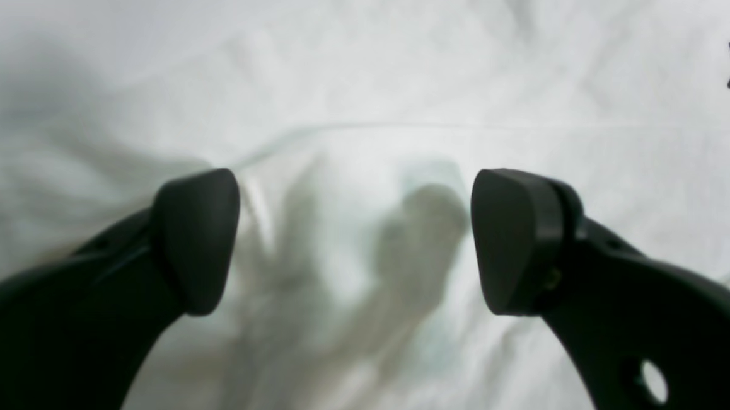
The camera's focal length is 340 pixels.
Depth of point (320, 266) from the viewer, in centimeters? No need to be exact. 12 centimeters
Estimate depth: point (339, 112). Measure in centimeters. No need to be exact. 13 centimeters
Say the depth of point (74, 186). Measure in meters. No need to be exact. 0.12 meters
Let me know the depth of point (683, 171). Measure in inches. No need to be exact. 5 inches
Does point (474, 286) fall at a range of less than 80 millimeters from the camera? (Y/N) N
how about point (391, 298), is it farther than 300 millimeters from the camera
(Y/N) N
